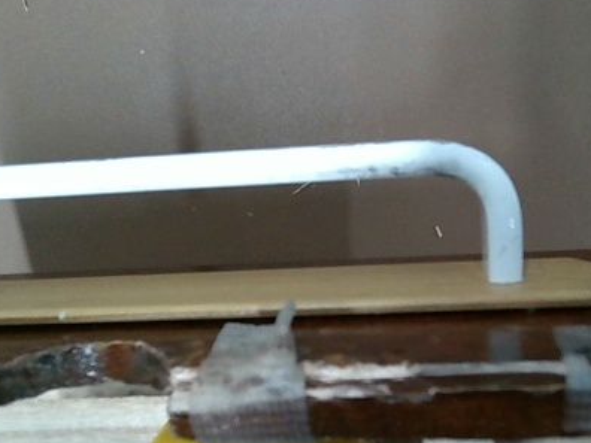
The estimated depth of the tan backing plate @ (258, 291) from the camera is 12.7 centimetres.
distance from point (127, 76) to the tan backing plate @ (258, 291) is roughly 19.0 centimetres
Point (49, 355) lies at a distance from point (197, 391) of about 3.7 centimetres.
